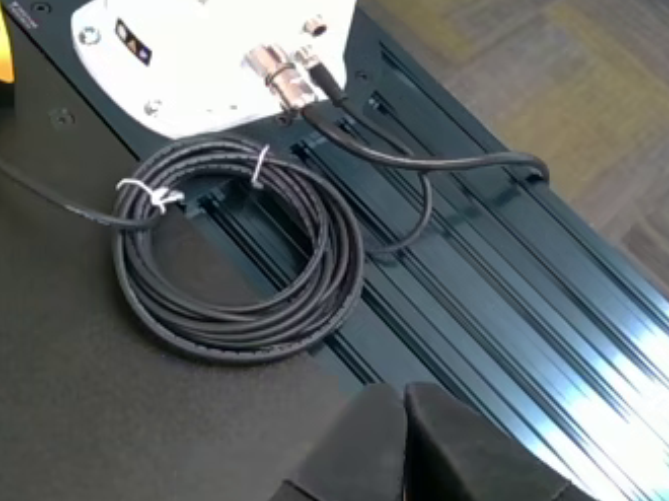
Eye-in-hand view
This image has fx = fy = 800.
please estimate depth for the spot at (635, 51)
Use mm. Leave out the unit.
1939
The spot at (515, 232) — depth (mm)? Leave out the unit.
581
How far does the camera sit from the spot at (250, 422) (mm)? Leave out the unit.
457
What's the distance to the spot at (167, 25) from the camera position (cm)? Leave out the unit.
51.7
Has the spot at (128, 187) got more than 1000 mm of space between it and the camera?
no
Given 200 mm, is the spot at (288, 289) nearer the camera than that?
no
